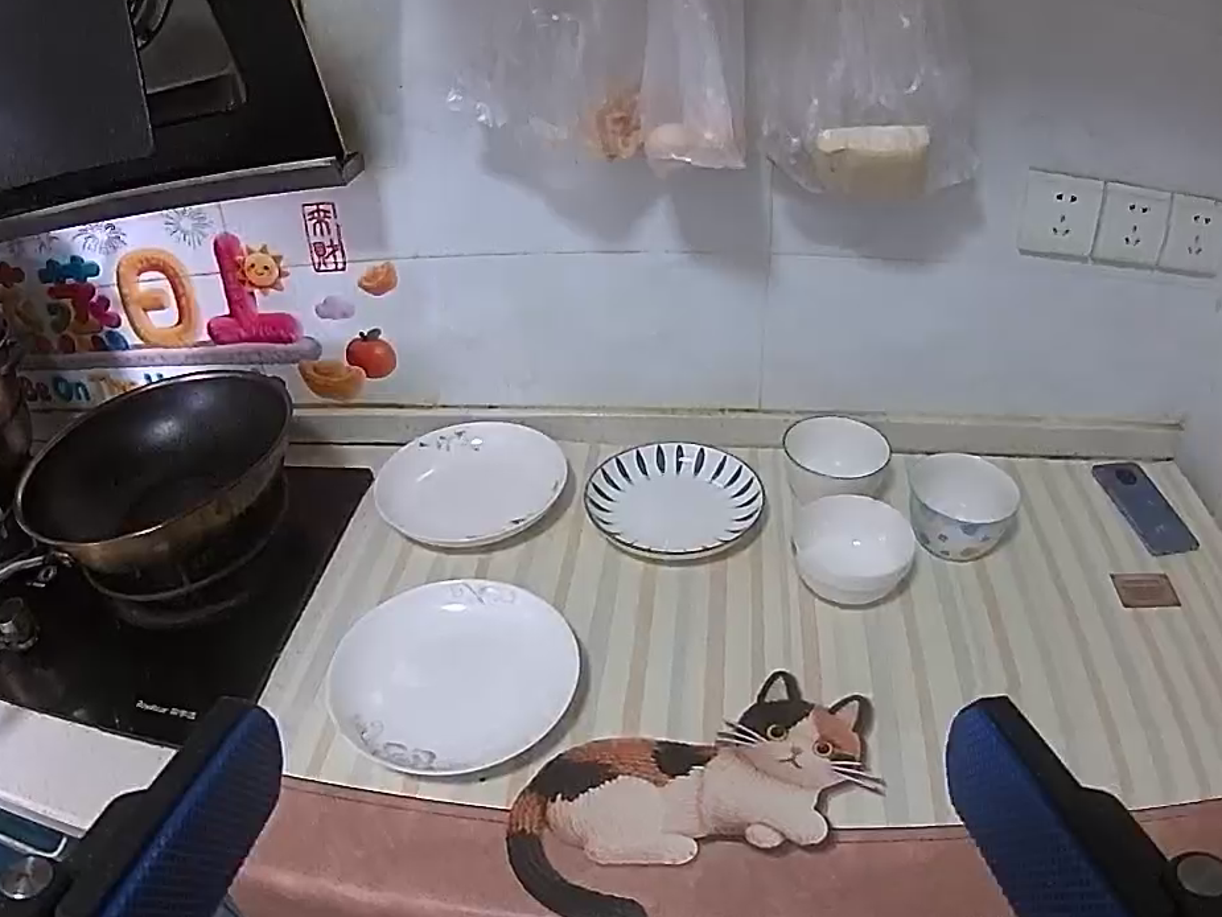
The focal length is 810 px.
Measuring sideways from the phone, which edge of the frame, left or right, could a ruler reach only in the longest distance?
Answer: Left
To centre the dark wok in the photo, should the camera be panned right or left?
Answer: Left
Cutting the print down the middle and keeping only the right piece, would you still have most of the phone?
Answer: Yes
